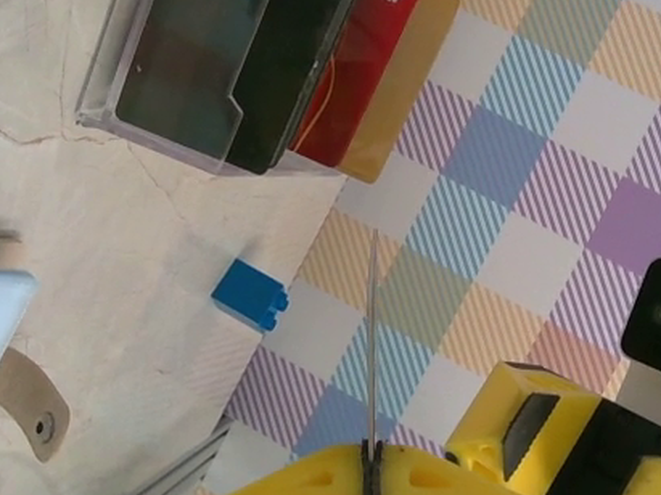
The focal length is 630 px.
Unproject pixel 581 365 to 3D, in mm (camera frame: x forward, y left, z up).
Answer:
(659, -268, -126)

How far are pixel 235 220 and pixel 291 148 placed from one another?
5.82 inches

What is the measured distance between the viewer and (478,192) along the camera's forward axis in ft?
2.253

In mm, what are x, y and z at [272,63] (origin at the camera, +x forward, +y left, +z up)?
(209, 19, 61)

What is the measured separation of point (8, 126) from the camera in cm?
18.6

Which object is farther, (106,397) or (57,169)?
(106,397)

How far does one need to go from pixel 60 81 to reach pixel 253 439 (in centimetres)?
58.9

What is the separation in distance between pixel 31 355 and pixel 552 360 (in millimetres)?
546

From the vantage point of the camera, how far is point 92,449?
37.3 cm

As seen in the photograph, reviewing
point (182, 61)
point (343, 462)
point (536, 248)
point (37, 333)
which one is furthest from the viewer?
point (536, 248)

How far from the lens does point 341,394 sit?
2.315 ft

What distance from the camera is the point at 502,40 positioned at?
0.688 meters

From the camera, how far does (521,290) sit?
0.674 m

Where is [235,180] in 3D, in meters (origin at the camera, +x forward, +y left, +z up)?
(0.366, 0.054, 0.038)

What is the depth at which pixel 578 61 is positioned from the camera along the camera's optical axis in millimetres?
672

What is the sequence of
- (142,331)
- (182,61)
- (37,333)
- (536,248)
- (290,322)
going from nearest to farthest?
1. (182,61)
2. (37,333)
3. (142,331)
4. (536,248)
5. (290,322)

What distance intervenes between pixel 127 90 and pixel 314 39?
0.063 metres

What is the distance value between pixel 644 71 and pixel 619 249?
196 mm

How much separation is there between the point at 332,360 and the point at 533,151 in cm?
32.0

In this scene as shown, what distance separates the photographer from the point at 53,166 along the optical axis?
213mm

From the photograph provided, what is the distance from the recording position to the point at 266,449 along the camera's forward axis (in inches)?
28.27

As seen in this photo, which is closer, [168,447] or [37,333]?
[37,333]

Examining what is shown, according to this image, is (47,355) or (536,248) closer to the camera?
(47,355)
